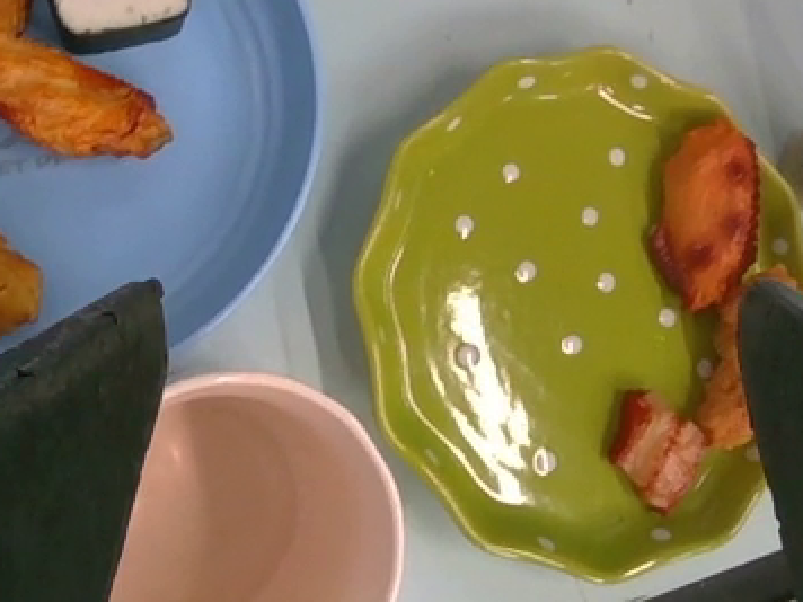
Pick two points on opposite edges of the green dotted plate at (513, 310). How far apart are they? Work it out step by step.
Actual size ≈ 18.6 cm
Edges: (527, 60), (577, 574)
Apparent size = √((577 - 527)² + (574 - 60)²) = 516 px
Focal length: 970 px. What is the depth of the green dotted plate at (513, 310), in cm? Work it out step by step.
Depth = focal length · actual size / apparent size = 970 · 18.6 / 516 = 35.0 cm
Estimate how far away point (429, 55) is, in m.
0.38
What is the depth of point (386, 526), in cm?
25.4
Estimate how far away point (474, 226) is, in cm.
36.1
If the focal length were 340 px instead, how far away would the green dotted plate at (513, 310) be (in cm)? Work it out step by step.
Depth = focal length · actual size / apparent size = 340 · 18.6 / 516 = 12.3 cm
